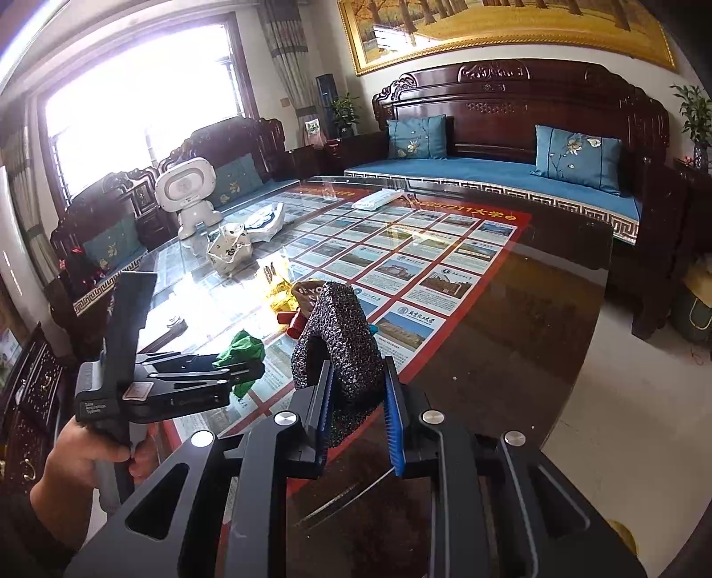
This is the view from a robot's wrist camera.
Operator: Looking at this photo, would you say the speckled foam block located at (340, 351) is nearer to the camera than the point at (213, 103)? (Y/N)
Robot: Y.
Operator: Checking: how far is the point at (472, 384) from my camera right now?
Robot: About 22.5 cm.
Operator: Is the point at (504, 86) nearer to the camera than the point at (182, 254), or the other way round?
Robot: The point at (182, 254).
